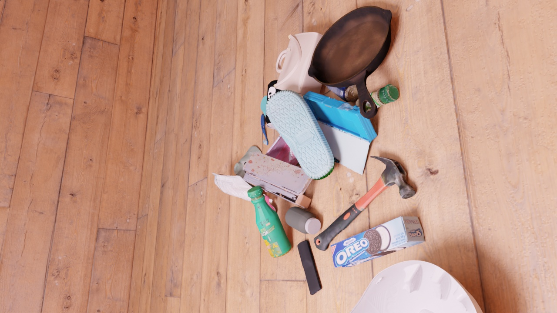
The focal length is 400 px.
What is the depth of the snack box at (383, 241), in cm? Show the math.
Edge pixels: (332, 256), (422, 226)
Real size: about 20.5 cm
Size in pixels = sqrt((422 - 332)^2 + (256 - 226)^2) = 95 px
Depth = focal length * real size / size in pixels = 400 * 20.5 / 95 = 86.3 cm
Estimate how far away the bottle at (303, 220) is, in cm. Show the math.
Edge pixels: (286, 212), (320, 229)
Real size: about 10.5 cm
Size in pixels = sqrt((320 - 286)^2 + (229 - 212)^2) = 38 px
Depth = focal length * real size / size in pixels = 400 * 10.5 / 38 = 110.5 cm
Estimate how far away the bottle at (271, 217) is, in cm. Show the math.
Edge pixels: (252, 187), (282, 255)
Real size: about 21.4 cm
Size in pixels = sqrt((282 - 252)^2 + (255 - 187)^2) = 74 px
Depth = focal length * real size / size in pixels = 400 * 21.4 / 74 = 115.7 cm
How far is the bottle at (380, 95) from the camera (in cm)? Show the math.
Edge pixels: (365, 104), (399, 91)
Real size: about 8.4 cm
Size in pixels = sqrt((399 - 365)^2 + (104 - 91)^2) = 36 px
Depth = focal length * real size / size in pixels = 400 * 8.4 / 36 = 93.3 cm
